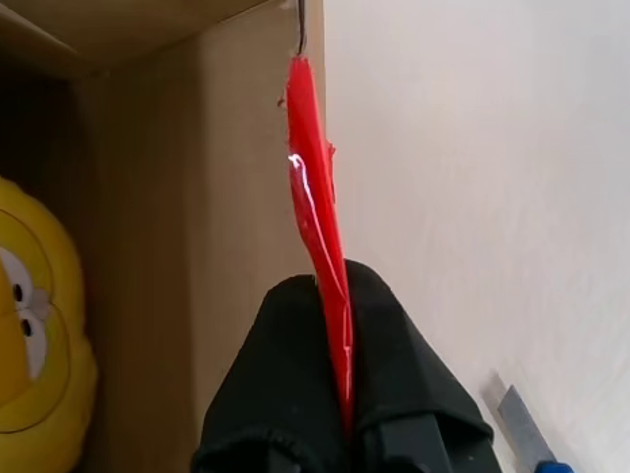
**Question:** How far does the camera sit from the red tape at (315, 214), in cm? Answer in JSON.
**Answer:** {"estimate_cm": 6.8}

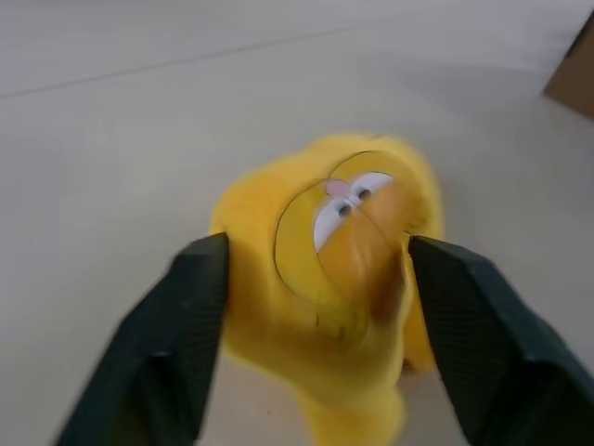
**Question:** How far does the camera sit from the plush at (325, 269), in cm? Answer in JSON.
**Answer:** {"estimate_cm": 9.3}

